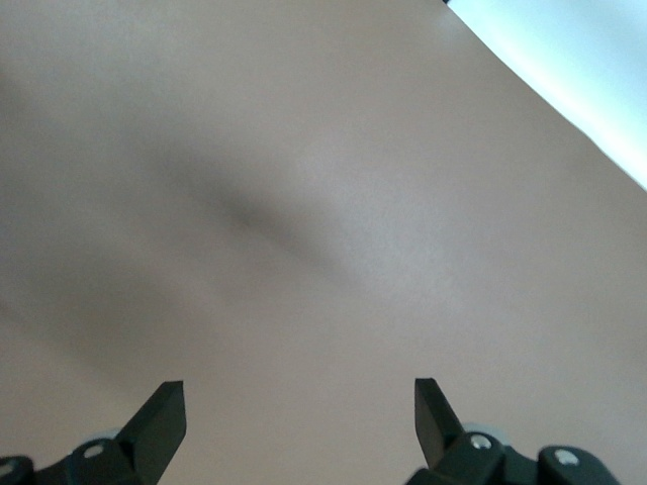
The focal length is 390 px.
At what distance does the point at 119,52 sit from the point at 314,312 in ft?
1.149

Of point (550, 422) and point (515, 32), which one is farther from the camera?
point (550, 422)

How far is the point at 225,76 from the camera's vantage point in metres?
0.415

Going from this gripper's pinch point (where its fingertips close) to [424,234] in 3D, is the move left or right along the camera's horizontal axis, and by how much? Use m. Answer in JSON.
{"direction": "right", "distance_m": 0.118}

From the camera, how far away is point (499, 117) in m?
0.416

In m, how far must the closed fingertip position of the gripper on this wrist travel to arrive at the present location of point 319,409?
0.314

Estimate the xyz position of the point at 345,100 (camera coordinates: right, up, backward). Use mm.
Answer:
(21, 153, -417)

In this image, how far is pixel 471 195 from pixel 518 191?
0.051 m

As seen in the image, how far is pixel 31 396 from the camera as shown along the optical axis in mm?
448

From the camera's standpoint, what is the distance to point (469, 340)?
0.440m

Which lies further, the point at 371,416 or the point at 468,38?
the point at 371,416

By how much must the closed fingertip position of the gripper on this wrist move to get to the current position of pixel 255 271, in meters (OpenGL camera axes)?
(-0.067, 0.030, -0.271)

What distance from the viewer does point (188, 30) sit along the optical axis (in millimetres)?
410

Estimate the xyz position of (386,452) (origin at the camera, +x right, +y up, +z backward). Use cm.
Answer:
(7.1, -24.3, -45.3)

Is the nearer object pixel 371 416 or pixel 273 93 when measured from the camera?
pixel 273 93

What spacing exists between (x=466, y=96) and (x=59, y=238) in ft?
1.548

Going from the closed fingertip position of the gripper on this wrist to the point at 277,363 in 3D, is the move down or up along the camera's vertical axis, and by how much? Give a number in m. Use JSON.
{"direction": "down", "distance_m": 0.076}

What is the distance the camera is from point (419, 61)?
0.412 m

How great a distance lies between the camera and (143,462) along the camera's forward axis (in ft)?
0.378

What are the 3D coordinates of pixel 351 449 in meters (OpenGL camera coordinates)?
(0.030, -0.239, -0.453)

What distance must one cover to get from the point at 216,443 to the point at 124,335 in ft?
0.536

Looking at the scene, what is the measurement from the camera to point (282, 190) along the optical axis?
0.426m

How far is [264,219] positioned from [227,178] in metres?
0.060

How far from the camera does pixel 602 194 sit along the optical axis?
1.387ft

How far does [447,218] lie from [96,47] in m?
0.418
